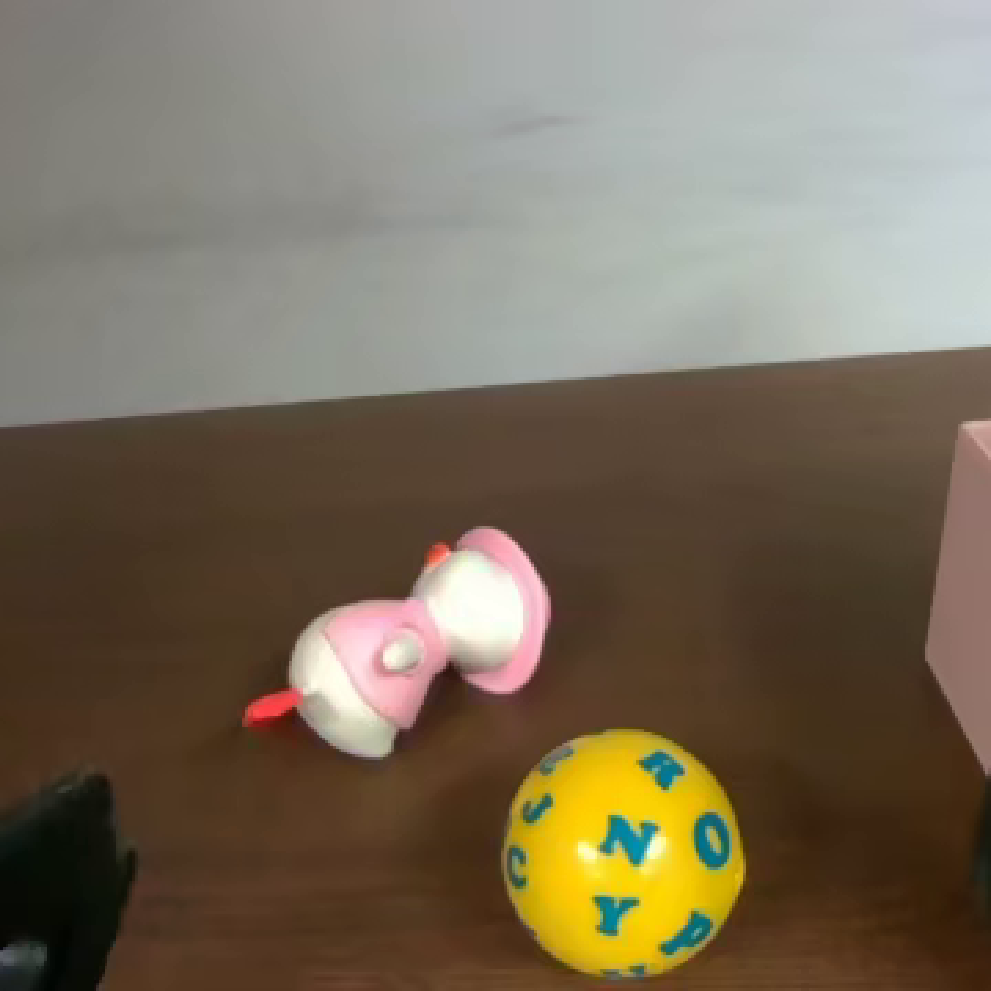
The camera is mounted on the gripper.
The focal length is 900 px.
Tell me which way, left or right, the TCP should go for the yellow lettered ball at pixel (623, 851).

Right.

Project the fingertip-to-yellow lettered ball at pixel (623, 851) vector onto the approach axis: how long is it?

93mm.

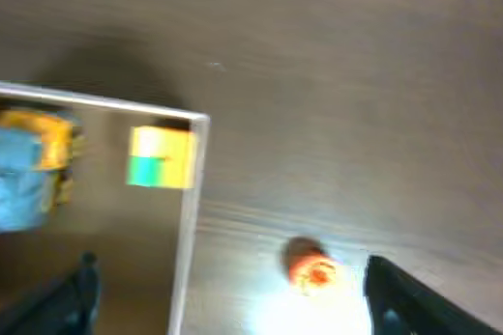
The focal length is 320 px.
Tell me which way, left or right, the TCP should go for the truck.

Left.

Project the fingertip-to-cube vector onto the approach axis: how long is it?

179mm.

